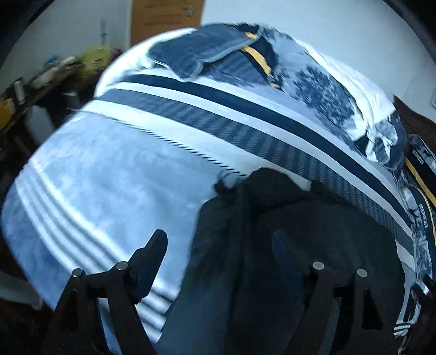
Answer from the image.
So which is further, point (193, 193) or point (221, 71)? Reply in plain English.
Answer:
Point (221, 71) is deeper.
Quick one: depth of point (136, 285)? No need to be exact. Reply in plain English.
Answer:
I'd say 6 cm.
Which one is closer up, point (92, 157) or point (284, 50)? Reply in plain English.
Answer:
Point (92, 157) sits closer.
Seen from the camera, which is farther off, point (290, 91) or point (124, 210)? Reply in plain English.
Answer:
Point (290, 91) lies farther out.
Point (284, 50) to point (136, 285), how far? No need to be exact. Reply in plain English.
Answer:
Somewhere around 92 cm.
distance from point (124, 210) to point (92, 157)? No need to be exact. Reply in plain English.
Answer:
Around 15 cm, point to point.
